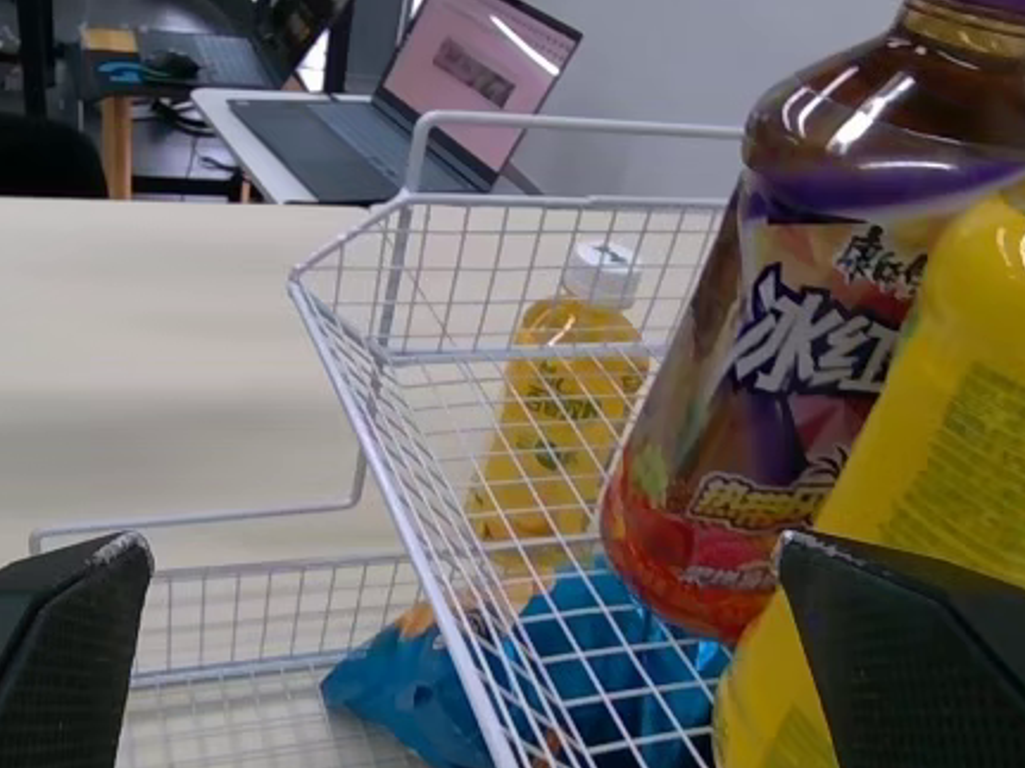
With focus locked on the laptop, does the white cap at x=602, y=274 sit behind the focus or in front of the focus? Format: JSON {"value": "in front of the focus"}
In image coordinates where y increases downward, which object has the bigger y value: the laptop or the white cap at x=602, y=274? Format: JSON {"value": "the white cap"}
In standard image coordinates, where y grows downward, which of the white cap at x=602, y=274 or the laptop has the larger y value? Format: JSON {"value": "the white cap"}
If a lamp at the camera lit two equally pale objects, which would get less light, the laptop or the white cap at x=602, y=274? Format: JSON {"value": "the laptop"}
